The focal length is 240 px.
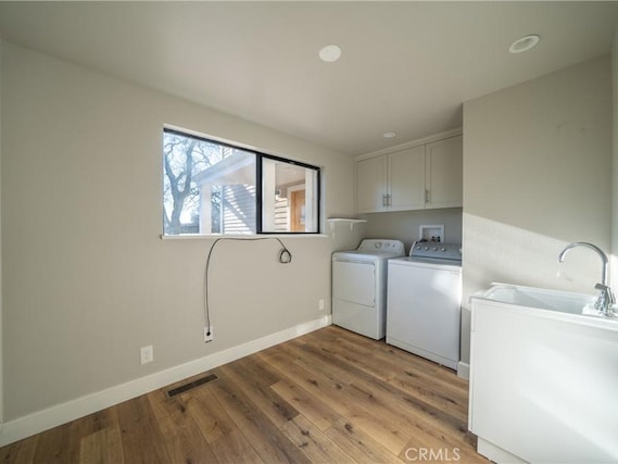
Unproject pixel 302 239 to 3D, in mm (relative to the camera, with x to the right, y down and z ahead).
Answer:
(-86, 91, 2946)

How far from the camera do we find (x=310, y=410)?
1.70 m

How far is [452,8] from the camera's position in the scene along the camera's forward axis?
122cm

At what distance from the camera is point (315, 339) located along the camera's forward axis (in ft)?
9.24

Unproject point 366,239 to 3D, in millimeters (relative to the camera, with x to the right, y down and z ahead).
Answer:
(833, 110, 3574)

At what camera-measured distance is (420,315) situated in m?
2.46

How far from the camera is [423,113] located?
7.59ft

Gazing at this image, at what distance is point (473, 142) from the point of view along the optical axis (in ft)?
6.86

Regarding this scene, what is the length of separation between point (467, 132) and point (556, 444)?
210cm

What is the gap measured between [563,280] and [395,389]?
1413 millimetres

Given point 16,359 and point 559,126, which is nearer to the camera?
point 16,359

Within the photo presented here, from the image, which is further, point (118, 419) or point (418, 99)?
point (418, 99)

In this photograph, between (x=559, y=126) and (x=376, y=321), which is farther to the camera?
(x=376, y=321)

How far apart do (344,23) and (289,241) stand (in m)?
1.99

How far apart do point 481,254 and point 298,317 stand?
6.47ft

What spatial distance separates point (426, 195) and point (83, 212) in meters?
3.15

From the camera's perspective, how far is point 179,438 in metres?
1.45

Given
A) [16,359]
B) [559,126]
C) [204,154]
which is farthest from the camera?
[204,154]

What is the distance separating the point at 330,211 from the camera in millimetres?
3254

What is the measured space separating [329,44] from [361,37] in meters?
0.18

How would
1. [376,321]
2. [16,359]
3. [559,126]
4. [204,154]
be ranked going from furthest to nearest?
1. [376,321]
2. [204,154]
3. [559,126]
4. [16,359]

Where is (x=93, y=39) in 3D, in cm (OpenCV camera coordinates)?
(-126, -112, 140)

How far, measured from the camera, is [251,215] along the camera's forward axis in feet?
8.44
